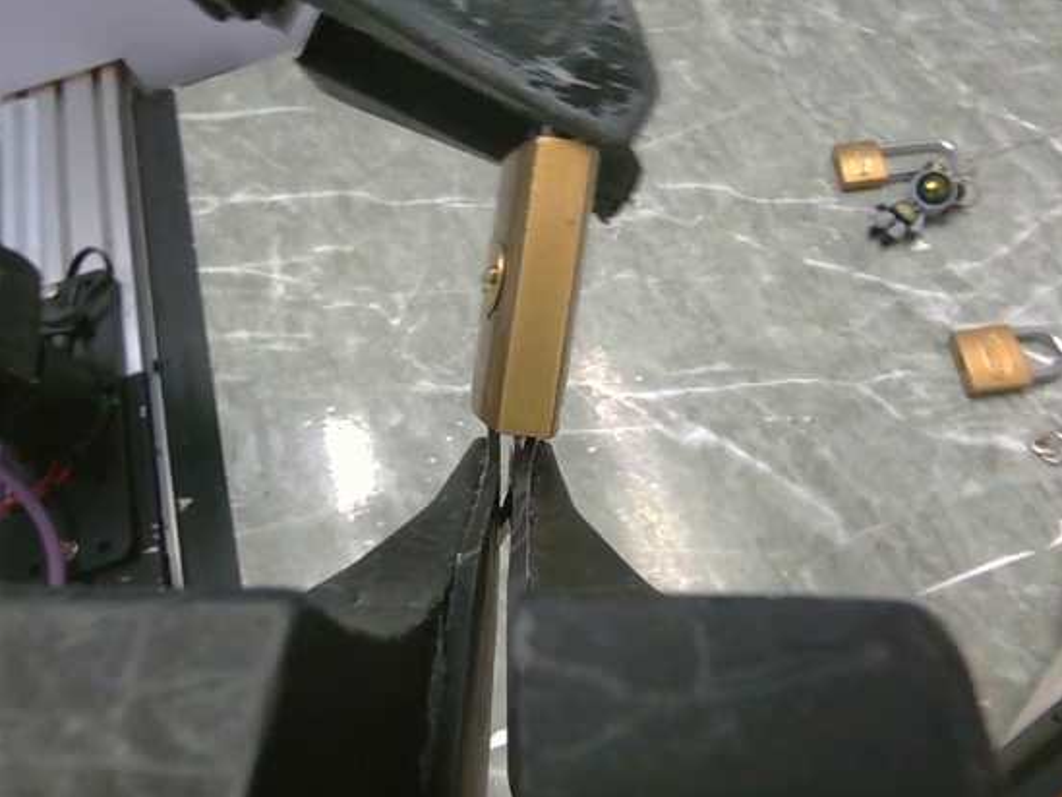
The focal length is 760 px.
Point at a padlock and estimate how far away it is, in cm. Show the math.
Position in the image: (991, 356)
Opposite edges: (1006, 325), (1015, 392)
Size in the image = √((1015 − 1006)² + (392 − 325)²) = 68 px
True size ≈ 3.8 cm
Distance from the camera = focal length × true size ÷ size in the image = 760 × 3.8 ÷ 68 = 42.5 cm
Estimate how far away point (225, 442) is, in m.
0.447
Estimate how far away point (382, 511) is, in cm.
41.9
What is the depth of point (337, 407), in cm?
44.9
